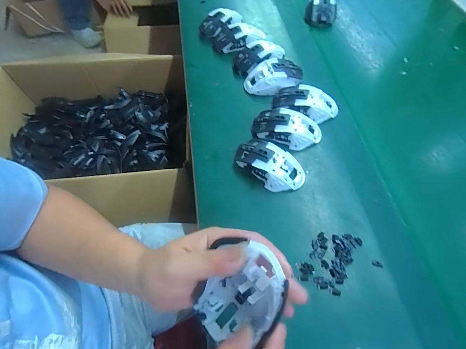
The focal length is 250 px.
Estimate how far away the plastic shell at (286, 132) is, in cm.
44.1
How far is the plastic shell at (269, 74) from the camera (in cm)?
50.4
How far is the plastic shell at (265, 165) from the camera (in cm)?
41.1
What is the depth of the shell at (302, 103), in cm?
46.6
